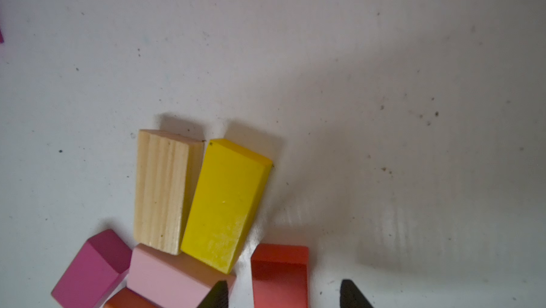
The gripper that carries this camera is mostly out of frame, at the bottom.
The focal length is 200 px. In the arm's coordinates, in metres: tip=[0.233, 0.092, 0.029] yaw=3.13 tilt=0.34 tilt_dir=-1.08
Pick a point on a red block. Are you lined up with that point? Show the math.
Red block: pixel (280, 301)
Spot straight below the gripper: (285, 278)
Gap right in the image: about -0.004 m
Gap up in the image: about -0.016 m
Image right, in the arm's axes = (cos(yaw), sin(yaw)) = (cos(3.13), sin(3.13)) = (-1.000, 0.012)
Image up, in the arm's axes = (-sin(yaw), cos(yaw)) = (-0.012, -1.000)
Move = gap right * image right + gap up * image up = -0.004 * (-1.000, 0.012) + (-0.016) * (-0.012, -1.000) = (0.004, 0.016) m
New position = tip + move = (0.233, 0.092) + (0.004, 0.016) = (0.237, 0.108) m
Distance to move = sqrt(0.004^2 + 0.016^2) = 0.016 m
Lined up (within 0.02 m)? 0.016 < 0.02, so yes
